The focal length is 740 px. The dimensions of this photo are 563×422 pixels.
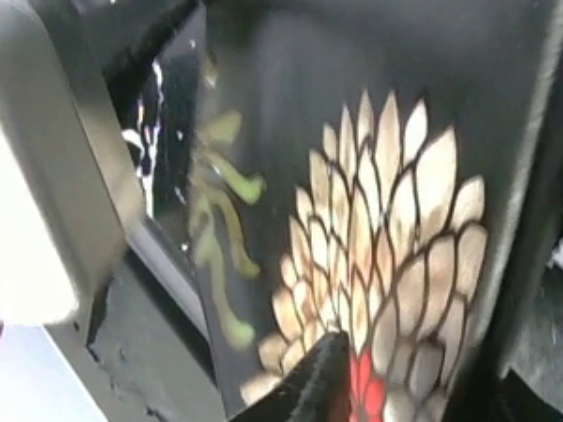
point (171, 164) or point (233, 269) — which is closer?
point (233, 269)

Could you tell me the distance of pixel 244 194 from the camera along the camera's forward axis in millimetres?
236

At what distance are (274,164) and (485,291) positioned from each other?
0.111 metres

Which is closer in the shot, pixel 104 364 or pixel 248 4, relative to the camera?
pixel 248 4

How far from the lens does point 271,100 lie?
0.700ft

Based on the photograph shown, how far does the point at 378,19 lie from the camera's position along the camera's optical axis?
16.0 centimetres

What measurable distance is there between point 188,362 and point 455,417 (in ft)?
0.803

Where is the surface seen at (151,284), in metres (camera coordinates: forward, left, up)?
(0.355, 0.059, -0.035)

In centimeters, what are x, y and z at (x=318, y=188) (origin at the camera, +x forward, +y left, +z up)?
(19.1, -1.0, 0.6)

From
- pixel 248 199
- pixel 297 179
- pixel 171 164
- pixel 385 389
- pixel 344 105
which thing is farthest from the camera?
pixel 171 164

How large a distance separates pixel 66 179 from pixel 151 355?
0.282 meters

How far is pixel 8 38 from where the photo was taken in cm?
9.0

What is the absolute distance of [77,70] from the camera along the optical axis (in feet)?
0.338

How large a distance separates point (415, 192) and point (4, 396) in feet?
1.706

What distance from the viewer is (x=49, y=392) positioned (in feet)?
1.650

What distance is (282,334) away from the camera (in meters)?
0.219

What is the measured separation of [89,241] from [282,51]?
0.114 m

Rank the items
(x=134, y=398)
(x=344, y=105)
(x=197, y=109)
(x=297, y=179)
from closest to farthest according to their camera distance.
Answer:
(x=344, y=105)
(x=297, y=179)
(x=197, y=109)
(x=134, y=398)

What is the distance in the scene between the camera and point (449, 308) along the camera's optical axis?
0.124m

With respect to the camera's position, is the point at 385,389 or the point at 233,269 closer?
the point at 385,389

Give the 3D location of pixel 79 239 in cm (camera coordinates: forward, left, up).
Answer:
(10.1, 2.6, -0.4)

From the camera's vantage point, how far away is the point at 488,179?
0.119m

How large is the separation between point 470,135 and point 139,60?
116mm
